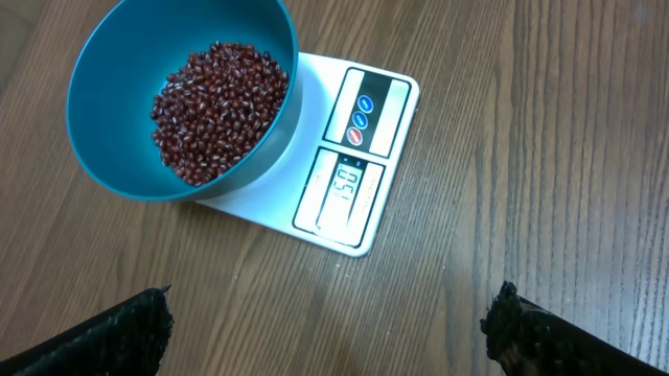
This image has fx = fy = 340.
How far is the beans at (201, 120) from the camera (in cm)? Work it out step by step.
True size ≈ 11.9 cm
Endpoints: (162, 160), (267, 55)
Size in the image = √((267 - 162)² + (160 - 55)²) = 148 px
Depth = focal length × true size / size in the image = 340 × 11.9 / 148 = 27.3 cm
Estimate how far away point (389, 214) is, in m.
0.269
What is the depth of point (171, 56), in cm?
28.3
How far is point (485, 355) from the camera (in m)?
0.232
